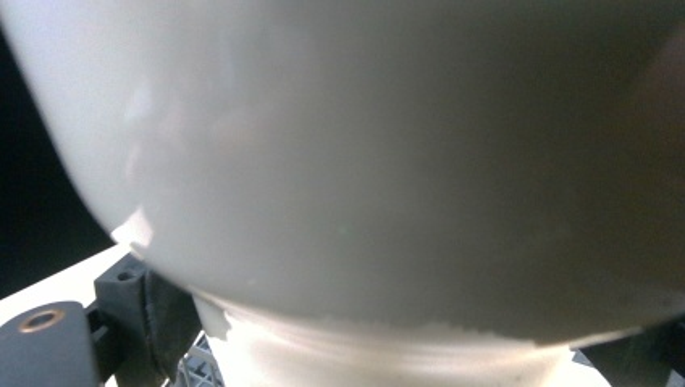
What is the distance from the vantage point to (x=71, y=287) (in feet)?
1.421

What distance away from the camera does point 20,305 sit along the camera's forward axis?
40.3 centimetres

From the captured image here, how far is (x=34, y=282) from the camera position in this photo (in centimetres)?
47.9

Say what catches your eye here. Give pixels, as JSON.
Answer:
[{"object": "white tumbler", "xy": [388, 162]}]
